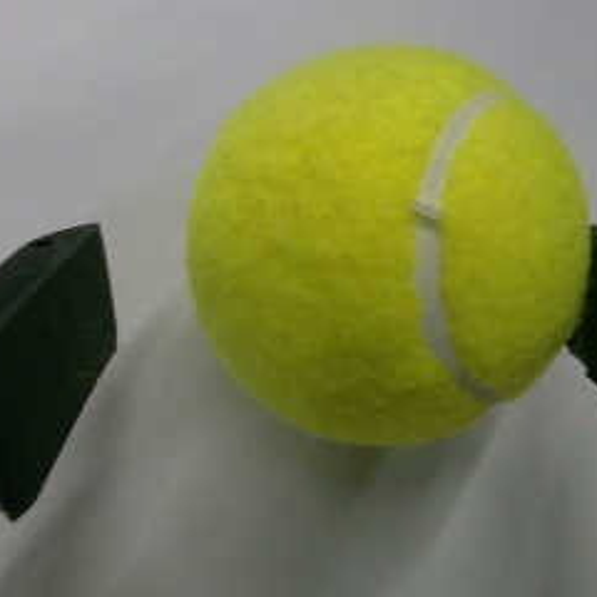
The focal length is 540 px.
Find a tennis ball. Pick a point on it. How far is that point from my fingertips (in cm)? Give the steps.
Where the fingertips would meet: at (329, 275), depth ~ 10.8 cm
Tennis ball: at (389, 215), depth ~ 6.3 cm
Ahead = object depth - fingertip depth = 6.3 - 10.8 = -4.5 cm
Right of the fingertips ~ 0.5 cm
Down from the fingertips ~ -0.5 cm
Straight-line distance = sqrt(ahead**2 + right**2 + down**2) = sqrt((-4.5)**2 + 0.5**2 + (-0.5)**2) = 4.6 cm
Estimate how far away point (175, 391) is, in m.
0.112
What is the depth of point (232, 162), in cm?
7.6
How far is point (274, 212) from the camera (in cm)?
7.0
